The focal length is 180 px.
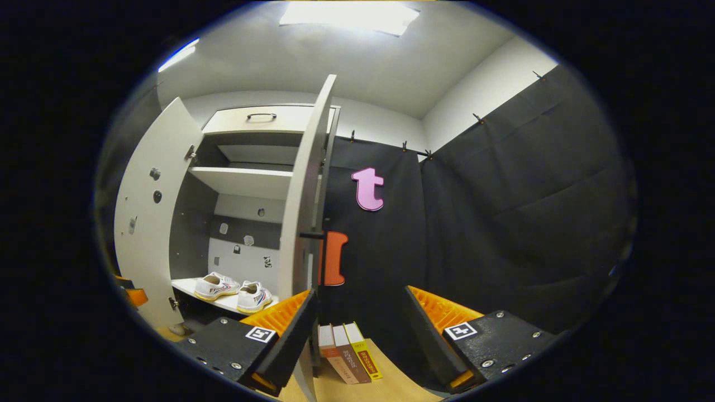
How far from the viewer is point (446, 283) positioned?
0.705 meters

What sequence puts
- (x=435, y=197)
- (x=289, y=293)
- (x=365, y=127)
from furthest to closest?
(x=365, y=127) > (x=435, y=197) > (x=289, y=293)

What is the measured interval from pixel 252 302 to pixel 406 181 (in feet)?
3.296

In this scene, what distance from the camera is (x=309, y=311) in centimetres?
11.1

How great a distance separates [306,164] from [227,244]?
26.78 inches

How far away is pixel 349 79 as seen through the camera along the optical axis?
1.570 meters

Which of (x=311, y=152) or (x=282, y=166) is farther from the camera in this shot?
(x=282, y=166)

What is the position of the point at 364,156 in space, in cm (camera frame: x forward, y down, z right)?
(107.4, -34.4, 3.9)

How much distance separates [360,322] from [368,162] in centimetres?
102.7

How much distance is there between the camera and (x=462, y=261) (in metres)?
0.662

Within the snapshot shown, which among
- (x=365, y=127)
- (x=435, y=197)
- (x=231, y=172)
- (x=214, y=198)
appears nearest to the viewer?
(x=231, y=172)

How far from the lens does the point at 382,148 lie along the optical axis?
3.715 feet

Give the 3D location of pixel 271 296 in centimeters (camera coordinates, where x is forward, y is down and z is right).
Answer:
(50.9, 37.6, -31.3)

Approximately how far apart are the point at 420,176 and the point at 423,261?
574 millimetres

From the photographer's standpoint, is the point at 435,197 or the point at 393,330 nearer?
the point at 393,330

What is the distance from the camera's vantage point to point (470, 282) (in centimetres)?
58.5

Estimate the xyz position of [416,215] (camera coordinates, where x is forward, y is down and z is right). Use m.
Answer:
(0.945, 0.067, 0.325)

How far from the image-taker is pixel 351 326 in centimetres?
48.0

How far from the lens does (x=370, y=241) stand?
2.893 ft

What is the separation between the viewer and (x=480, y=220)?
2.076 ft

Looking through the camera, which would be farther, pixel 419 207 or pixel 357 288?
pixel 419 207

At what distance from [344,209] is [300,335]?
845 millimetres

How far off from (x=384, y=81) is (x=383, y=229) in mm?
1881
